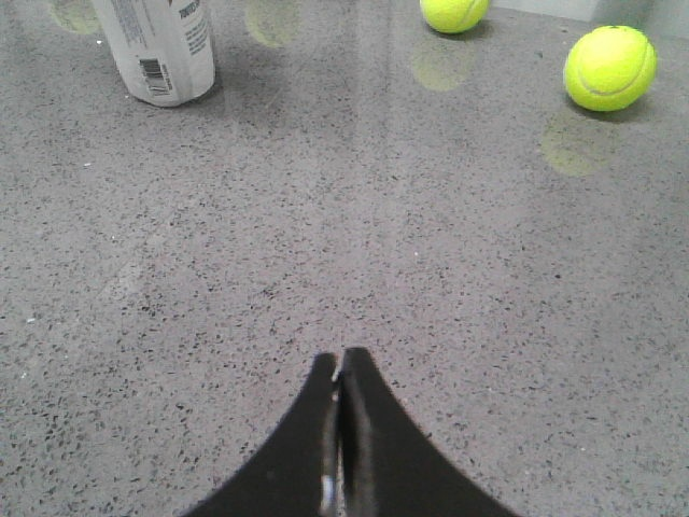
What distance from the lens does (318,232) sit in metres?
0.330

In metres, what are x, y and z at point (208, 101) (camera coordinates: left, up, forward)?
(0.108, 0.118, 0.434)

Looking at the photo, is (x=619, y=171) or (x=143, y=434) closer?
(x=143, y=434)

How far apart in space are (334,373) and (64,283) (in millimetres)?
240

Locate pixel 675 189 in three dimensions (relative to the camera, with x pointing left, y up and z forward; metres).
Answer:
(-0.238, 0.041, 0.381)

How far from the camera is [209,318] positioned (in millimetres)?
278

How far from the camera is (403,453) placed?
75mm

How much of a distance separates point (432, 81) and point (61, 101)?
311mm

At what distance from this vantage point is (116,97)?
43.1cm

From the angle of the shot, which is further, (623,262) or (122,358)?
(623,262)

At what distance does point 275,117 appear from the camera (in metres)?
0.422

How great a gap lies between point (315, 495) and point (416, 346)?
0.212m

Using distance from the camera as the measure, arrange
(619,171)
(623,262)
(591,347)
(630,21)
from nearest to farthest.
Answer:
1. (591,347)
2. (623,262)
3. (619,171)
4. (630,21)

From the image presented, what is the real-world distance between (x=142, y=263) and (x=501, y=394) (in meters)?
0.205

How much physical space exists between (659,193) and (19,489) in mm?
412

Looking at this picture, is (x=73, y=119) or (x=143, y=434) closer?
(x=143, y=434)

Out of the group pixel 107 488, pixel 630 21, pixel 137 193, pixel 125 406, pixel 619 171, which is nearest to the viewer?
pixel 107 488

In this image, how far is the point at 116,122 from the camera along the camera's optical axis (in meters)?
0.405

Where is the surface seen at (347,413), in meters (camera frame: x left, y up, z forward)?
(-0.001, -0.029, 0.094)

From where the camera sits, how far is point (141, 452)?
226 mm

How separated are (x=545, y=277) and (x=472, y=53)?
300 mm

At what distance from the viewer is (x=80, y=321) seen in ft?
0.896

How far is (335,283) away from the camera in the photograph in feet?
0.984
